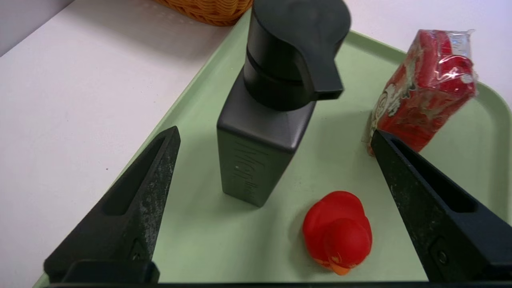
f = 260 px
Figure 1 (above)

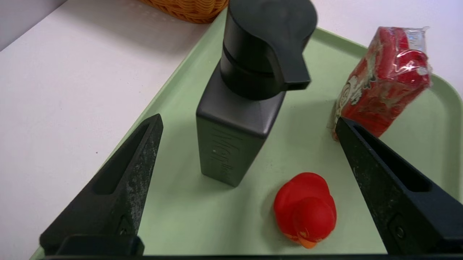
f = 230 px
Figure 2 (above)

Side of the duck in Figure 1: right.
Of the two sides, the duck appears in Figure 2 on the right.
